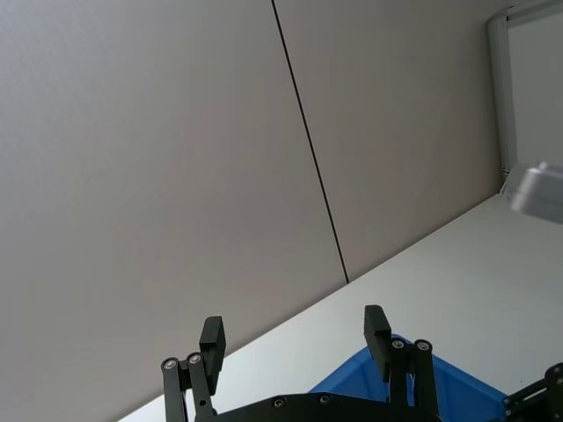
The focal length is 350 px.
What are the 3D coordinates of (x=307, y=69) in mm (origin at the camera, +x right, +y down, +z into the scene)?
(37, -204, 518)

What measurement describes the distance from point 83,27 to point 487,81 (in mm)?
704

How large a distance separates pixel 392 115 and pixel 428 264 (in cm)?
26.1

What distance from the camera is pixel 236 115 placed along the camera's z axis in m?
0.480

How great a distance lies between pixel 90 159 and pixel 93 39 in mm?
137

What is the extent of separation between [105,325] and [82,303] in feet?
0.137

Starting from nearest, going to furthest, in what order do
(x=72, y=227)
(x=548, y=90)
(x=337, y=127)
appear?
(x=72, y=227) < (x=337, y=127) < (x=548, y=90)

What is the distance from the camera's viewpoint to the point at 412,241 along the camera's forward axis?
672 millimetres

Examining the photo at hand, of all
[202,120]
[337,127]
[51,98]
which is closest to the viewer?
[51,98]

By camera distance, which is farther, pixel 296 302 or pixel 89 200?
pixel 296 302

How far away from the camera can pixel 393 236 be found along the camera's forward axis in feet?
2.122

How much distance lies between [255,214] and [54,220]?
254mm

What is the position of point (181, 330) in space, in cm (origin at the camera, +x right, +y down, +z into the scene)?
(-14.4, 17.7, 49.1)

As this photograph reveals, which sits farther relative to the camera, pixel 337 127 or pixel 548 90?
pixel 548 90

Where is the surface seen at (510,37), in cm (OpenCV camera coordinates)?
(40.6, -30.1, 61.2)

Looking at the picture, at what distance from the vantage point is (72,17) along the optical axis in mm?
381

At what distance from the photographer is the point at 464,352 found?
0.398 metres

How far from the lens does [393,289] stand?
1.780 feet

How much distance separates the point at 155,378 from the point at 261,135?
1.228 feet

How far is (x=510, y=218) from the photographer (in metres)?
0.647

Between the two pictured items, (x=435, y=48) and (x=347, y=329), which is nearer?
(x=347, y=329)

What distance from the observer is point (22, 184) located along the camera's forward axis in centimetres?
38.3

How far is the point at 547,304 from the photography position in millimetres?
433
